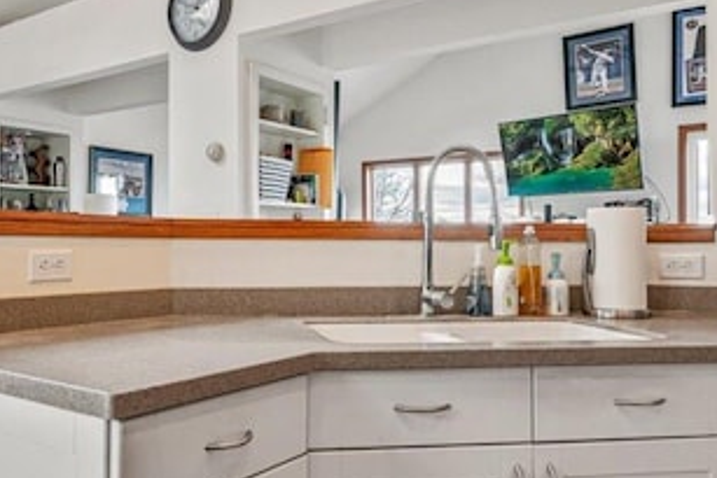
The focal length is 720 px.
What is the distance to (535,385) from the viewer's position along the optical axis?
1.37 m

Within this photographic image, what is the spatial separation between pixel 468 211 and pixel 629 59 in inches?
78.0

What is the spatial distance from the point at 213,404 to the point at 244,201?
242 centimetres

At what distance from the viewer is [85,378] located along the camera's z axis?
933 mm

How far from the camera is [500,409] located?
1.35 meters

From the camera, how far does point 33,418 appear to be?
95cm

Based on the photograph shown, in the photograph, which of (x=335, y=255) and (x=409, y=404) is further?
(x=335, y=255)

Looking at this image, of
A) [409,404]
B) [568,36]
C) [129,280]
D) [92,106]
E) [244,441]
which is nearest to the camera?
[244,441]

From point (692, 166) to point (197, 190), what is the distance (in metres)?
4.59

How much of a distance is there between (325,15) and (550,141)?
4196mm

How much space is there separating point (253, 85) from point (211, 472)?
8.76 feet

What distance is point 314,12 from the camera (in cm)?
307

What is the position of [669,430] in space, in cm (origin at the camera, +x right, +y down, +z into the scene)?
(57, 36, 143)

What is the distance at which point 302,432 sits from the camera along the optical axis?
4.01 feet

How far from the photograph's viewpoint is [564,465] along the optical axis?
1.37m

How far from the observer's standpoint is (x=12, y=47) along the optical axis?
411 cm

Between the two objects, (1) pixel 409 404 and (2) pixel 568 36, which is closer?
(1) pixel 409 404

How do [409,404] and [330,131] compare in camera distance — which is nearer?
[409,404]

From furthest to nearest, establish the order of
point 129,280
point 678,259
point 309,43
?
1. point 309,43
2. point 678,259
3. point 129,280

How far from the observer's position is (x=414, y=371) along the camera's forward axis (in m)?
1.30

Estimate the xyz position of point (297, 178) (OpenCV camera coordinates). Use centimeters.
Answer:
(-36, -34, 403)

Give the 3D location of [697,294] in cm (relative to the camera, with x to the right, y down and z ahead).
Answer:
(88, 15, 204)

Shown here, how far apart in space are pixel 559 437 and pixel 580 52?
19.5 feet
